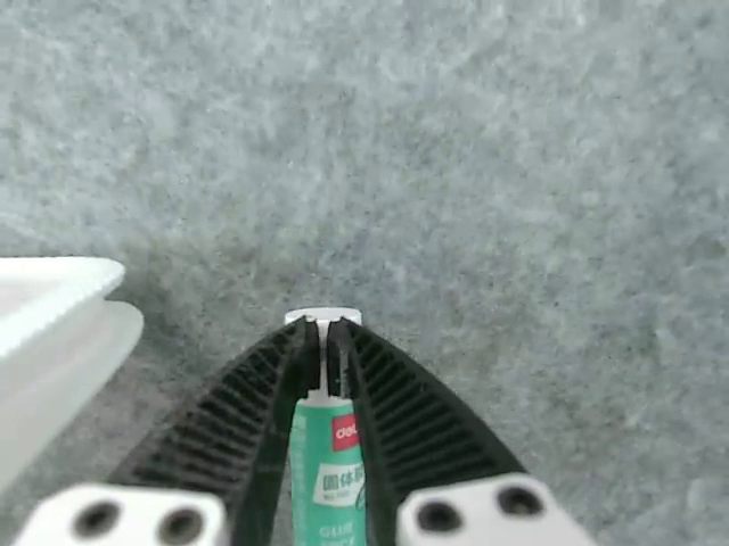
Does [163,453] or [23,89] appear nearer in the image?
[163,453]

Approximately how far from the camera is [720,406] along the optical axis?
13.4 cm

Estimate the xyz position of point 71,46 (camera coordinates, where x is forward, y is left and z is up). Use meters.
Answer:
(0.131, 0.072, 0.057)

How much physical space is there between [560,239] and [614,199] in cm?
1.6

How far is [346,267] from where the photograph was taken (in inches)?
5.31

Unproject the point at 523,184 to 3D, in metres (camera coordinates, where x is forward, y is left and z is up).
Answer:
(0.129, -0.041, 0.021)

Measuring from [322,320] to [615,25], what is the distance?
100 millimetres

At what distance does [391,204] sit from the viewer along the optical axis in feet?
0.43

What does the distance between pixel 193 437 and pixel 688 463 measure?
127 mm

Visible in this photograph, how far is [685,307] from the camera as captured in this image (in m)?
0.13

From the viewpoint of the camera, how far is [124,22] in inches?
5.11

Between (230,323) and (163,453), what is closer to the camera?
(163,453)

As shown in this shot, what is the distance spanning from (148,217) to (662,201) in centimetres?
13.0

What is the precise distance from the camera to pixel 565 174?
0.421ft

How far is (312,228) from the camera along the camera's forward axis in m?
0.13

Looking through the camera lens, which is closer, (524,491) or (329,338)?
(524,491)

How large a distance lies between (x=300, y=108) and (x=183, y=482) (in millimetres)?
89

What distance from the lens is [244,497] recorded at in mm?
80

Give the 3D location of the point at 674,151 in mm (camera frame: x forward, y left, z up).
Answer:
(126, -77, 28)

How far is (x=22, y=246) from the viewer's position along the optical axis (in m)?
0.14

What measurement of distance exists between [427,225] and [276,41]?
0.06 metres
